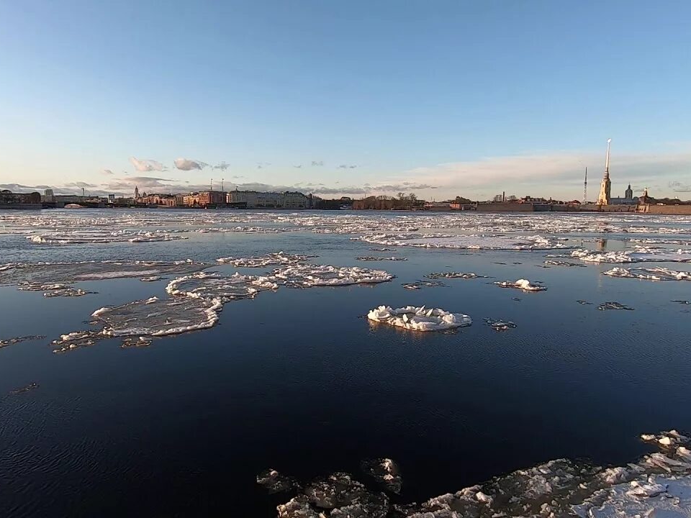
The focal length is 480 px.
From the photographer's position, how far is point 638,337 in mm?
6755

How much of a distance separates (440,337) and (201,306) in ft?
13.5

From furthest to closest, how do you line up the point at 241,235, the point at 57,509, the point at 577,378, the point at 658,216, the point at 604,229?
the point at 658,216 > the point at 604,229 > the point at 241,235 > the point at 577,378 > the point at 57,509

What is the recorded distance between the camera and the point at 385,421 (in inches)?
165

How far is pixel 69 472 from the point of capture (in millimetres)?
3417

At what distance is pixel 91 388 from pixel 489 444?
3.83 meters

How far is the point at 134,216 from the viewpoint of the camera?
62264mm

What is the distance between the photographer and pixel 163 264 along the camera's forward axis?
1395 cm

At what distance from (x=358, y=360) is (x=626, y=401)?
2.78 meters

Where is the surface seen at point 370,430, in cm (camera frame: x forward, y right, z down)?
(403, 21, 143)

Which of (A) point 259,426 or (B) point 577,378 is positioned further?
(B) point 577,378

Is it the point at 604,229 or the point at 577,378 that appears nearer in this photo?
the point at 577,378

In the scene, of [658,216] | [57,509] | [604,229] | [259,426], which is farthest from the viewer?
[658,216]

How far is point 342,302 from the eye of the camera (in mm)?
8906

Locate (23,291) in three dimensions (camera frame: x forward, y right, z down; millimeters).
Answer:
(9651, -6427, 655)

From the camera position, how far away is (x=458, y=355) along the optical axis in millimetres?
5931

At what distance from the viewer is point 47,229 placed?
3113 cm

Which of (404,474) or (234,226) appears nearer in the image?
(404,474)

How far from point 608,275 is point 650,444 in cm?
954

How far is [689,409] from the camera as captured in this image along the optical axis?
14.6 feet

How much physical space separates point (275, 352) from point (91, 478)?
9.11 feet

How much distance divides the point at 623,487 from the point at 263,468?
8.16ft

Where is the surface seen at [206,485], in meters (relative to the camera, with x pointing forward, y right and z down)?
(3.27, -0.94, 1.53)
